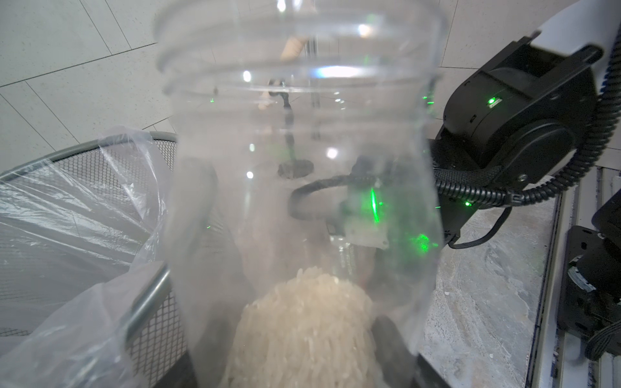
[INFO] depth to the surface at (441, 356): 11.4 inches.
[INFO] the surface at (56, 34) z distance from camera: 14.4 inches.
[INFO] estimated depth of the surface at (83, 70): 15.8 inches.
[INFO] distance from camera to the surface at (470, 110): 6.2 inches.
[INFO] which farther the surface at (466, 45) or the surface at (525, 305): The surface at (466, 45).
